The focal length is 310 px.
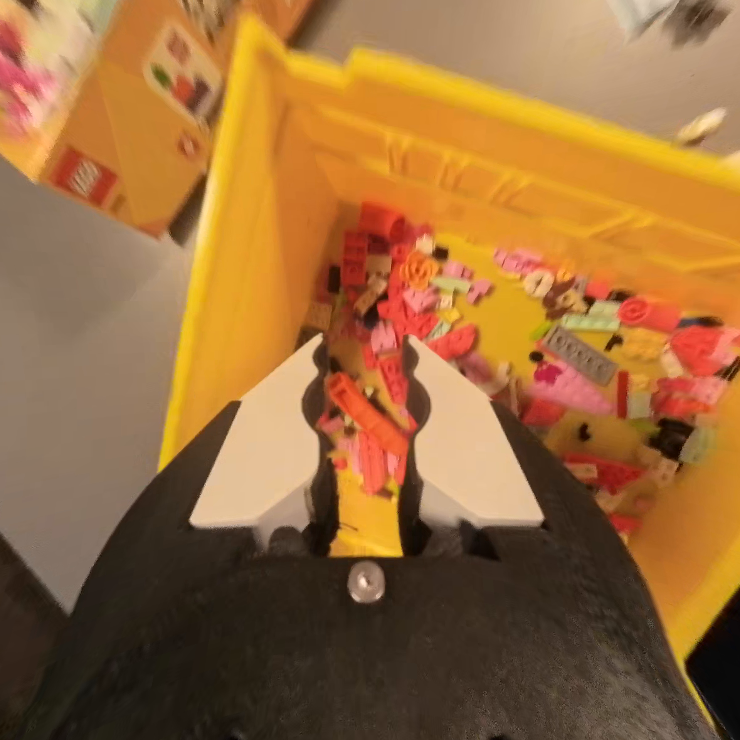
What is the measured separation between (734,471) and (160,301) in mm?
371

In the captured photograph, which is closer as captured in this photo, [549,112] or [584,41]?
[549,112]

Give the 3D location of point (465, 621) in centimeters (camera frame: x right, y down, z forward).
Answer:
(1.4, 3.7, 4.6)

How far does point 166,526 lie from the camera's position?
0.061 m

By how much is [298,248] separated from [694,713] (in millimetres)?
185

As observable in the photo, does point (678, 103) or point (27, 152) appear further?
point (678, 103)

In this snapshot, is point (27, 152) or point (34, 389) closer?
point (27, 152)

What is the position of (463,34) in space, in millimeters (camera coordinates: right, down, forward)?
(51, -183, 169)

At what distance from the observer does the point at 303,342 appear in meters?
0.210

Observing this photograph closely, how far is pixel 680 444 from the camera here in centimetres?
19.5

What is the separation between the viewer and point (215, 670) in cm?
4.1

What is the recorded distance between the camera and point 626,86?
0.547 feet

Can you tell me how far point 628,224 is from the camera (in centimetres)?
12.0

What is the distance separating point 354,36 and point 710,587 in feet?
1.193

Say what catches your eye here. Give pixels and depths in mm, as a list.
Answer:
- orange brick (360, 412): 207 mm
- yellow bin (256, 240): 131 mm

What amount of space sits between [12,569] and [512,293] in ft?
7.128

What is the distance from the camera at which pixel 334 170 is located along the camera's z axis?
157 millimetres

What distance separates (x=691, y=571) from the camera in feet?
0.583
